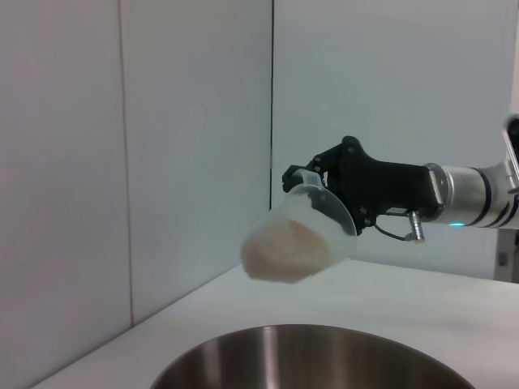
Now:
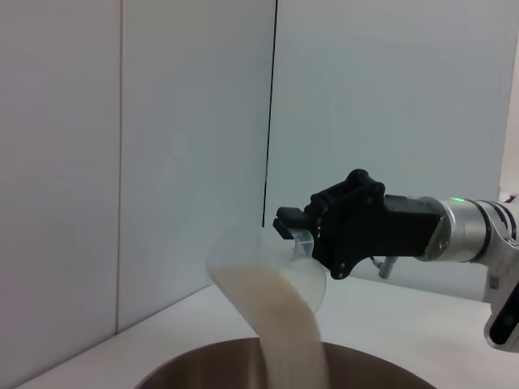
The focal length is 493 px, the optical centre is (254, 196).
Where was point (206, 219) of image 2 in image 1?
[215, 209]
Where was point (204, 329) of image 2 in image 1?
[219, 318]
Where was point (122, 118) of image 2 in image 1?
[127, 113]
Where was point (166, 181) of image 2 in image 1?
[174, 173]
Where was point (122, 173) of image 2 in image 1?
[130, 167]
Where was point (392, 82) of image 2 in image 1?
[396, 63]
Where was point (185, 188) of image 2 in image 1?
[193, 180]
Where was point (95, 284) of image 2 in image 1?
[109, 279]
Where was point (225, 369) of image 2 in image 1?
[242, 358]
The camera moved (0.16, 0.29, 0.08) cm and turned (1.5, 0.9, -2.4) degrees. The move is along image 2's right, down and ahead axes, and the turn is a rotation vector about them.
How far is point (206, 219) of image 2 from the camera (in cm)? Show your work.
Same point in image 1: (215, 209)
Lens distortion: small
Corrected for the turn = (215, 209) rotated by (-1.5, -0.9, 2.4) degrees = (206, 220)
Shift in y = 220 - 219 = 1 px, too small to triangulate
Depth: about 77.9 cm
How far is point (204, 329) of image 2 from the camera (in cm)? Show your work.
Same point in image 1: (219, 318)
Lens distortion: small
Corrected for the turn = (219, 318) rotated by (-1.5, -0.9, 2.4) degrees = (206, 330)
Shift in x = 206 - 204 = 2 px, too small to triangulate
Depth: about 64.5 cm
